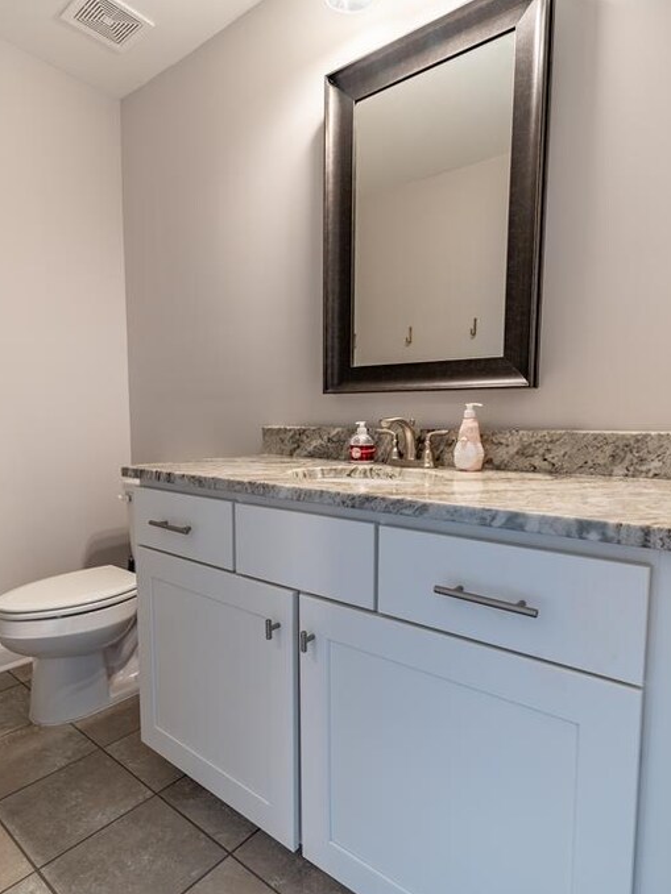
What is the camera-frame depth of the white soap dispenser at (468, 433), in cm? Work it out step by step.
Edges: (468, 402), (468, 472)
Physical size across the view ≈ 16.6 cm
Size in the image = 472 − 402 = 70 px
Focal length ≈ 500 px
Distance from the camera = focal length × physical size / size in the image = 500 × 16.6 / 70 = 118.6 cm
